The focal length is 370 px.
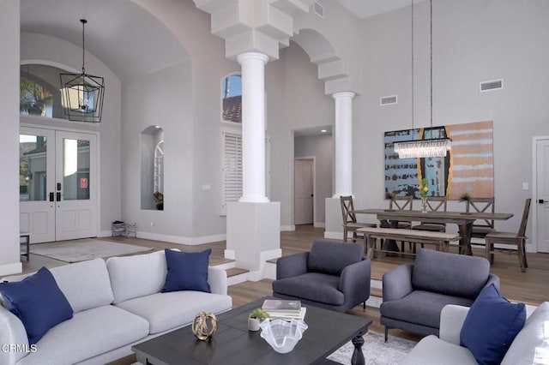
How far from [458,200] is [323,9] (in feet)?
14.6

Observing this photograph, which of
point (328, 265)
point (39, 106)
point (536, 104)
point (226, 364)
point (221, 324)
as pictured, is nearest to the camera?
point (226, 364)

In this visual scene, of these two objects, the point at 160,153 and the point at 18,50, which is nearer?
the point at 18,50

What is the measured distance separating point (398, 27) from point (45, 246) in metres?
8.47

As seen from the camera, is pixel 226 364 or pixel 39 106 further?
pixel 39 106

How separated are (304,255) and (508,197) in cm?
455

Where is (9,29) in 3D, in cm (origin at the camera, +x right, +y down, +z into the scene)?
(-344, -199, 480)

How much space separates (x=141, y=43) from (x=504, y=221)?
25.5 feet

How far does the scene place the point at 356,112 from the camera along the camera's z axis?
842 cm

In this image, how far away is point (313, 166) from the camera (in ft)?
36.6

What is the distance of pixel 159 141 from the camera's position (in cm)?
848

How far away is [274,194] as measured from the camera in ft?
31.0

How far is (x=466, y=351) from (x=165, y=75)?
23.9 ft

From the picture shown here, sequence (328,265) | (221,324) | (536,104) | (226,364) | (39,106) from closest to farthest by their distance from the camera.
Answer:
1. (226,364)
2. (221,324)
3. (328,265)
4. (536,104)
5. (39,106)

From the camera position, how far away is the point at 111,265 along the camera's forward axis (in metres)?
3.31

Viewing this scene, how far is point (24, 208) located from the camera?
287 inches

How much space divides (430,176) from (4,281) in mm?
7061

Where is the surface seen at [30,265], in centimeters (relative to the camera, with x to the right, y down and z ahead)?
(-352, 119, 532)

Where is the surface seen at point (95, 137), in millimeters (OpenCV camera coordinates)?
(-4075, -1026, 8406)

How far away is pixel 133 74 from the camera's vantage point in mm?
8398

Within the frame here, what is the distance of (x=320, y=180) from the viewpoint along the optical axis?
35.9ft

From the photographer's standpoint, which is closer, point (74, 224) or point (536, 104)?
point (536, 104)

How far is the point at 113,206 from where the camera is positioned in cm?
864
